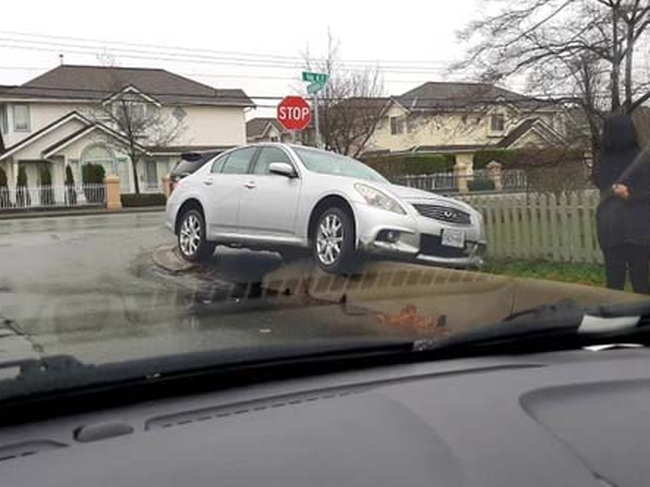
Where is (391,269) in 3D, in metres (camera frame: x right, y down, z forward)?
(0.57, 0.22, 7.56)

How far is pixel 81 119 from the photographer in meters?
5.93

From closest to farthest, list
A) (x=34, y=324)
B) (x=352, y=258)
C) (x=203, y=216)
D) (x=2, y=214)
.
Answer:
(x=34, y=324), (x=352, y=258), (x=203, y=216), (x=2, y=214)

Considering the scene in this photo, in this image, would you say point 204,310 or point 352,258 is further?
point 352,258

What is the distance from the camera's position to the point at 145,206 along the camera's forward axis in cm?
989

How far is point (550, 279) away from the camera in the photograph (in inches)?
278

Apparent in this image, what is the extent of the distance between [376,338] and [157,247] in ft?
23.0

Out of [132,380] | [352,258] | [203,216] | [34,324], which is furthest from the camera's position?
[203,216]

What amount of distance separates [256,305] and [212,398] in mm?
4363

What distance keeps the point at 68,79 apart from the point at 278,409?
3392 millimetres

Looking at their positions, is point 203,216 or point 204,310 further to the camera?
point 203,216

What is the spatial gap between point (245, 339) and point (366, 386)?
2.45 meters

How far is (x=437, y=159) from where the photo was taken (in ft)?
26.6

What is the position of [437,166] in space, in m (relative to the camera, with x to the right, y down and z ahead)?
(1.06, -0.72, 8.13)

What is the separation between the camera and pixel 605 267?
6.91 m

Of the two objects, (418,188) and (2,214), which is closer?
(418,188)

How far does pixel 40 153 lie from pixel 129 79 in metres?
2.38

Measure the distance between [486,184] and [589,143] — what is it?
3.51 feet

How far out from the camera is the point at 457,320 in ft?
16.7

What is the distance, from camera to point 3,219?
11.0 metres

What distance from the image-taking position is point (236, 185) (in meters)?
8.49

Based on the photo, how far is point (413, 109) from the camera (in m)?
7.72

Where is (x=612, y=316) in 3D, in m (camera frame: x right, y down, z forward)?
(1.04, 0.26, 3.13)
